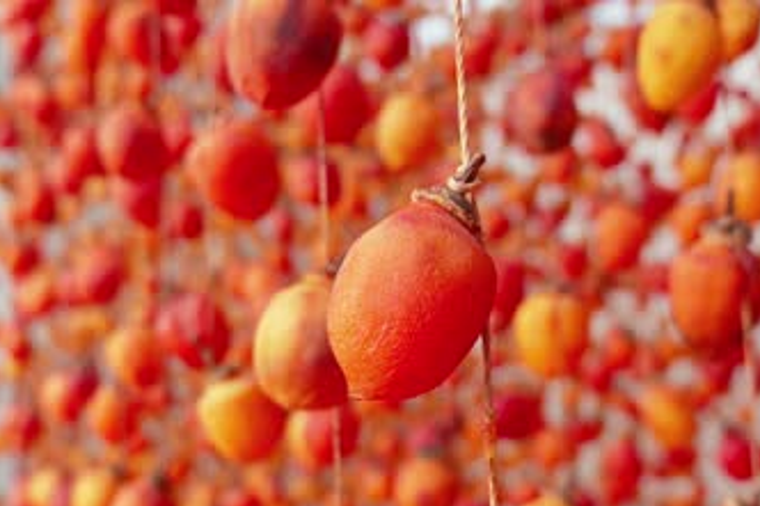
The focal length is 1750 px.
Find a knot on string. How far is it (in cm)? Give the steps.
Pixel: (458, 195)
Edge pixels: (452, 214), (475, 154)
Apparent size = sqrt((475 - 452)^2 + (214 - 154)^2) = 64 px
Physical size ≈ 2.1 cm
Distance = focal length * physical size / apparent size = 1750 * 2.1 / 64 = 57.4 cm
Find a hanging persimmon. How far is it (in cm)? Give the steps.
Pixel: (408, 303)
Edge pixels: (362, 397), (449, 211)
Apparent size = sqrt((449 - 362)^2 + (397 - 211)^2) = 205 px
Physical size ≈ 6.7 cm
Distance = focal length * physical size / apparent size = 1750 * 6.7 / 205 = 57.2 cm
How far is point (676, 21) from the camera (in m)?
0.849
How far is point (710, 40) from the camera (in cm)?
84.6
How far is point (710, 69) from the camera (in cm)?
86.0
